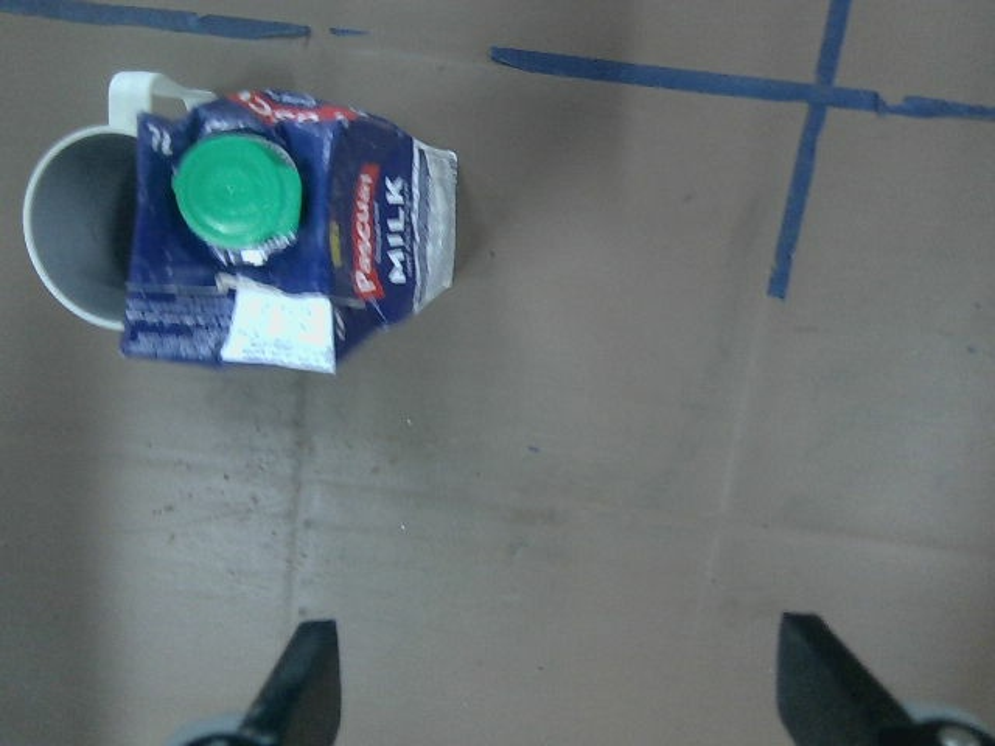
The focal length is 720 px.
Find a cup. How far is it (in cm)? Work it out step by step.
Position in the image: (78, 216)
Opposite edges: (57, 299), (148, 73)
Apparent size = √((148 − 57)² + (299 − 73)²) = 244 px
Physical size ≈ 9.9 cm
Distance = focal length × physical size / apparent size = 720 × 9.9 / 244 = 29.2 cm
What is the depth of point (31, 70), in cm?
37.4
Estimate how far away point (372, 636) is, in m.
0.438
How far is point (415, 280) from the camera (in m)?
0.268
